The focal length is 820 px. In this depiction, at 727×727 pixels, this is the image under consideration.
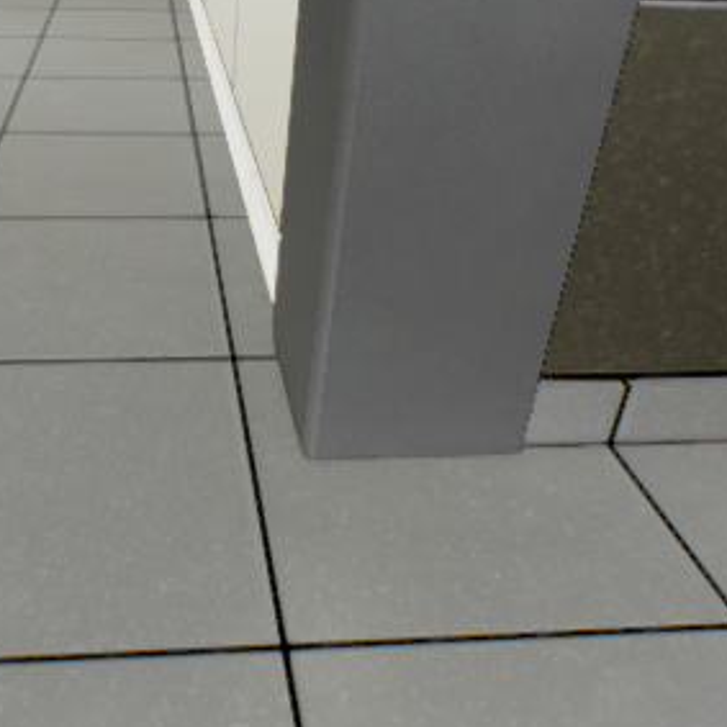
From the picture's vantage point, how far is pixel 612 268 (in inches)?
43.2

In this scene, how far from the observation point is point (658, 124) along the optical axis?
989 millimetres

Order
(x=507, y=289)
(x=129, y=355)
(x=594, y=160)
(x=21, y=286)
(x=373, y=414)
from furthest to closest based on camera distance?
(x=21, y=286) → (x=129, y=355) → (x=373, y=414) → (x=507, y=289) → (x=594, y=160)

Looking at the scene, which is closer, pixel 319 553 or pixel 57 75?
pixel 319 553

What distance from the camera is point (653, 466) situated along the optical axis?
4.05 ft

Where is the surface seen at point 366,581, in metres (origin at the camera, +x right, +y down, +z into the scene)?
(-0.01, 0.24, 0.99)

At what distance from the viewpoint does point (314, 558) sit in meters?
1.00

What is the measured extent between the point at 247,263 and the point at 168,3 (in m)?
2.34

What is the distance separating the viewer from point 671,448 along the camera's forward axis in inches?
50.1

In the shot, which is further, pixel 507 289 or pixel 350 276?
pixel 507 289

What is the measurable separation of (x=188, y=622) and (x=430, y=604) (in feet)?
0.87

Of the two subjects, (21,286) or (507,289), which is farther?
(21,286)

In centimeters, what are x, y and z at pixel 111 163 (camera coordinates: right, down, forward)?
(-60, -48, 185)

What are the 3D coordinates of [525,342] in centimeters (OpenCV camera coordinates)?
(19, -3, 110)

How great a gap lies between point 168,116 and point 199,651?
1638 mm

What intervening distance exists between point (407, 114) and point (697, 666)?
2.10 ft

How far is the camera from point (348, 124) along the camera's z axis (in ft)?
2.83

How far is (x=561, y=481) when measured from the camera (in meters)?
1.18

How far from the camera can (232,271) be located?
4.95 ft

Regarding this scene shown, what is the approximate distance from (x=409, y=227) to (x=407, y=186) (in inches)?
2.1

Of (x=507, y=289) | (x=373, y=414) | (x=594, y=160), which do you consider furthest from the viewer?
(x=373, y=414)

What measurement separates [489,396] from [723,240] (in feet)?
1.13

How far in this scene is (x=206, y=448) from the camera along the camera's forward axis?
1118mm
